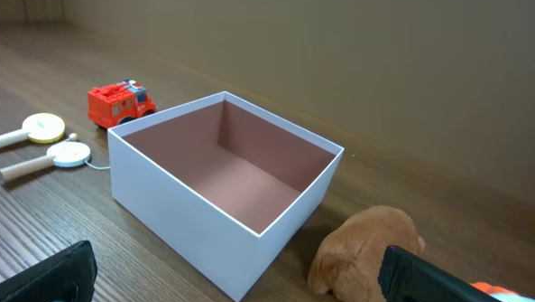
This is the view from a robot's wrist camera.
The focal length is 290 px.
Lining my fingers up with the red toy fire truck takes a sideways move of 17.6 cm to the left.
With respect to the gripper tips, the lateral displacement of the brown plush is 10.8 cm to the right.
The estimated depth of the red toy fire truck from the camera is 41.4 cm.
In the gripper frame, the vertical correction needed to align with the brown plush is 12.2 cm down.
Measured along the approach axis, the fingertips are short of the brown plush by 12.0 cm.
